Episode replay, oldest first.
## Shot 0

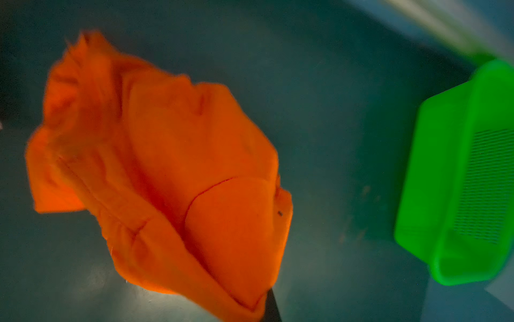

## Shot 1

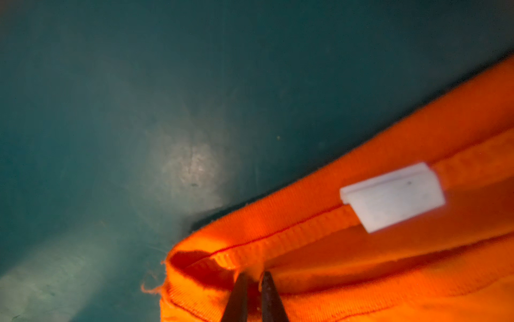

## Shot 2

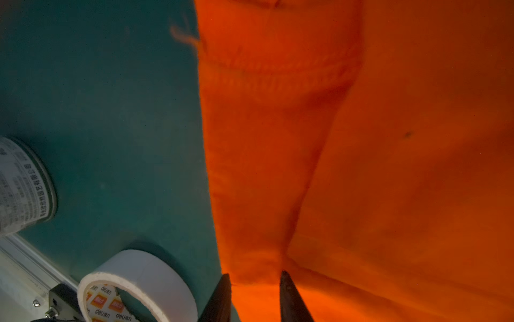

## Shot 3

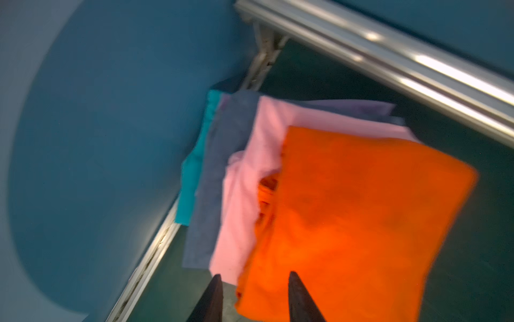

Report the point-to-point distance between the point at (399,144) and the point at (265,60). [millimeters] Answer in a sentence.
A straight line from the point at (399,144) to the point at (265,60) would be 235 millimetres long.
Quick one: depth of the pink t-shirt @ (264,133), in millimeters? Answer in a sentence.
The pink t-shirt @ (264,133) lies at roughly 189 millimetres from the camera.
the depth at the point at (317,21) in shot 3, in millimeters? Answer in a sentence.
Measured from the camera, the point at (317,21) in shot 3 is 192 millimetres away.
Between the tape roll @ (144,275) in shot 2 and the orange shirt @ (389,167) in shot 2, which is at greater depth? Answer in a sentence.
From the camera's viewpoint, the farther of the tape roll @ (144,275) in shot 2 and the orange shirt @ (389,167) in shot 2 is the tape roll.
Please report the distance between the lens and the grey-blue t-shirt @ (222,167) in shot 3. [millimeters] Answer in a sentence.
The camera is separated from the grey-blue t-shirt @ (222,167) in shot 3 by 221 millimetres.
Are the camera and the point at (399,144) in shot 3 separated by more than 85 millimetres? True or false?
True.
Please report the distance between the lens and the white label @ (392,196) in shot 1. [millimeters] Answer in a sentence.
Seen from the camera, the white label @ (392,196) in shot 1 lies at a depth of 66 millimetres.
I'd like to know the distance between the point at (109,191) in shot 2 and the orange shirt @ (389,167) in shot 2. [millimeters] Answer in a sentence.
The distance separating the point at (109,191) in shot 2 and the orange shirt @ (389,167) in shot 2 is roughly 181 millimetres.
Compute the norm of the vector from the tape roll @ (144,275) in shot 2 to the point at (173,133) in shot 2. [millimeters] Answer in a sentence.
Measured point to point, the tape roll @ (144,275) in shot 2 and the point at (173,133) in shot 2 are 104 millimetres apart.
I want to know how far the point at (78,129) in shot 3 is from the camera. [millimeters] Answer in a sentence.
The range from the camera to the point at (78,129) in shot 3 is 159 millimetres.
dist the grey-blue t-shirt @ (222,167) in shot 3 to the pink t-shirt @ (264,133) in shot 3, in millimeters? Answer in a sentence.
The direct distance between the grey-blue t-shirt @ (222,167) in shot 3 and the pink t-shirt @ (264,133) in shot 3 works out to 68 millimetres.
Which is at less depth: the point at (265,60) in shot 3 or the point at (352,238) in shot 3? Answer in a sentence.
Measured from the camera, the closer of the point at (265,60) in shot 3 and the point at (352,238) in shot 3 is the point at (352,238) in shot 3.
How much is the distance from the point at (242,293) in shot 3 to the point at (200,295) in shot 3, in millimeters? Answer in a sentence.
The point at (242,293) in shot 3 and the point at (200,295) in shot 3 are 162 millimetres apart.
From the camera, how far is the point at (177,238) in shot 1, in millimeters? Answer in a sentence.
The distance between the lens and the point at (177,238) in shot 1 is 97 millimetres.
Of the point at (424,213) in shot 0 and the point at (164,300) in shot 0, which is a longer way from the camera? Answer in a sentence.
Checking the point at (424,213) in shot 0 against the point at (164,300) in shot 0, the farther from the camera turns out to be the point at (424,213) in shot 0.
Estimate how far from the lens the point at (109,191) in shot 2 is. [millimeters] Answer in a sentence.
The z-distance from the camera to the point at (109,191) in shot 2 is 139 millimetres.
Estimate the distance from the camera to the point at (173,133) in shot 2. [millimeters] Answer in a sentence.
The point at (173,133) in shot 2 is at a depth of 106 millimetres.
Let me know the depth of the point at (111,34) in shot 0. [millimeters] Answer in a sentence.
The point at (111,34) in shot 0 sits 205 millimetres from the camera.
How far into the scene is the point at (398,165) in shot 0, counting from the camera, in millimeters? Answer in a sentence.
The depth at the point at (398,165) in shot 0 is 379 millimetres.
